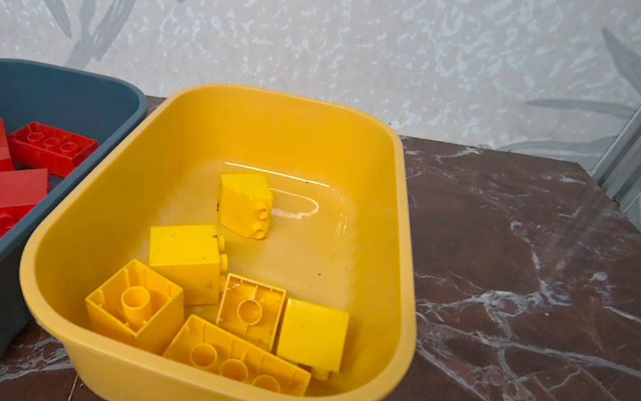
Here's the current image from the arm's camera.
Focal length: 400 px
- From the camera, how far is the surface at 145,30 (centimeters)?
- 43 cm
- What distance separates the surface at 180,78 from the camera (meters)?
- 0.45 m
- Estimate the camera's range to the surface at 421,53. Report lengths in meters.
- 0.46 m
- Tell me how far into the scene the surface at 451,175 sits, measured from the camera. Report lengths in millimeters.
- 422 mm
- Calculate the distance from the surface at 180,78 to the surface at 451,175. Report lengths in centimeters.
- 30 cm
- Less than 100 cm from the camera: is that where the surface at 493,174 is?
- yes
